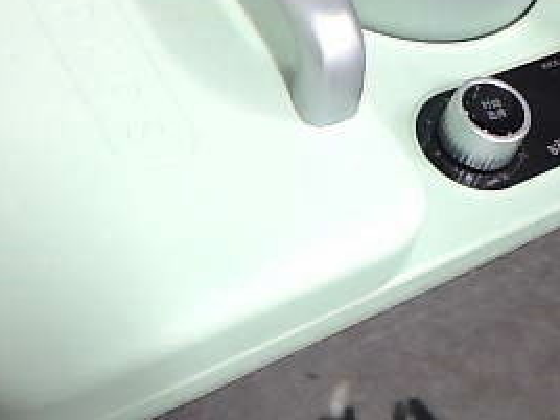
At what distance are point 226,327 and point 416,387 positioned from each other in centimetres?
12.1

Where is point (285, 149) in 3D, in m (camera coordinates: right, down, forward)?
(0.002, -0.020, 0.319)

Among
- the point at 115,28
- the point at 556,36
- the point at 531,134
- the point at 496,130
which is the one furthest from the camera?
the point at 556,36

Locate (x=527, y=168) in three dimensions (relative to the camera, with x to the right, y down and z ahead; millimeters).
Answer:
(100, -17, 375)

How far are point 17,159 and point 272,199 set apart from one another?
0.256 feet

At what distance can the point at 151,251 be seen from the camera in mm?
290

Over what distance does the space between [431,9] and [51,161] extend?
17.5cm

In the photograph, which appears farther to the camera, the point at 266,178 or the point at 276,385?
the point at 276,385

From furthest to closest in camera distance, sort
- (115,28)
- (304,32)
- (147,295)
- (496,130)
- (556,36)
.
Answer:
(556,36)
(496,130)
(115,28)
(304,32)
(147,295)

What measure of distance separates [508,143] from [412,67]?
0.197 feet

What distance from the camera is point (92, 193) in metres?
0.30

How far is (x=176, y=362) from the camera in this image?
28.8 centimetres

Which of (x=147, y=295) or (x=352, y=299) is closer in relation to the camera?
(x=147, y=295)

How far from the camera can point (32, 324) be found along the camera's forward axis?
0.895 ft

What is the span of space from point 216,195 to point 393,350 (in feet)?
0.41

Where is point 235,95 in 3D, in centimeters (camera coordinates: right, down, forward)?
(-1.5, -3.9, 32.6)

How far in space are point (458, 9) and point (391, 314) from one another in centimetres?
13.1

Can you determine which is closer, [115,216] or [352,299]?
[115,216]

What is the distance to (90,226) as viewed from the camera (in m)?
0.29

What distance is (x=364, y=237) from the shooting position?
30.8cm

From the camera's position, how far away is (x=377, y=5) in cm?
39.2

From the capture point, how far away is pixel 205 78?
32.7cm

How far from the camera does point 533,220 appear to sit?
1.198 ft
